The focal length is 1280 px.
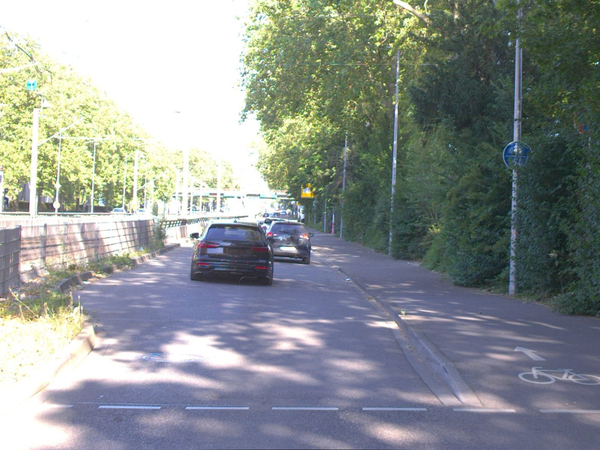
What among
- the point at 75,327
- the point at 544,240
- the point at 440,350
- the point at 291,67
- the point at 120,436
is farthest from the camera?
the point at 291,67

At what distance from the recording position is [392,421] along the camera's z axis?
31.8 ft

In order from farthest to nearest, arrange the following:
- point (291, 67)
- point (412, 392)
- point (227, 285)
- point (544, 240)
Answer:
point (291, 67), point (227, 285), point (544, 240), point (412, 392)

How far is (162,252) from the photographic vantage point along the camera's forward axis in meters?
41.8

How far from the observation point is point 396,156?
58.0 m

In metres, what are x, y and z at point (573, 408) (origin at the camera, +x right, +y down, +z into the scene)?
(2.22, 1.48, 10.42)

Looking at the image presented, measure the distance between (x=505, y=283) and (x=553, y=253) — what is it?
532cm

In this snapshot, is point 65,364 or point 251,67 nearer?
point 65,364

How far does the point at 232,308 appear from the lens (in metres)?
21.6

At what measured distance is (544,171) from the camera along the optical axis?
24789 mm

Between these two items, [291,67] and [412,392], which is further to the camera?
[291,67]

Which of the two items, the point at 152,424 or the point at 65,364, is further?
the point at 65,364

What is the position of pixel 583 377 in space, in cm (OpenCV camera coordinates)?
(262, 141, 1190)

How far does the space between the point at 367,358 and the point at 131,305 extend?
25.7 ft

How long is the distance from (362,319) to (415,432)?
11535mm

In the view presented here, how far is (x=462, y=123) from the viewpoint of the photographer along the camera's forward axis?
29.8 m

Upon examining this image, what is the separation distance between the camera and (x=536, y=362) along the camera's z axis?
509 inches

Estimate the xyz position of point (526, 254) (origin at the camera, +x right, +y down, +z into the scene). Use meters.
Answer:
(4.40, 0.56, 24.98)

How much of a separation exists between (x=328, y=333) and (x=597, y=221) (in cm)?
507

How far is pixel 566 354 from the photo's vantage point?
45.5 ft

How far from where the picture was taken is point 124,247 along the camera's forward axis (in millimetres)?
35666

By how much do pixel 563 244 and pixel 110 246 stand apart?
42.8ft

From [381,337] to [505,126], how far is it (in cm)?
1329
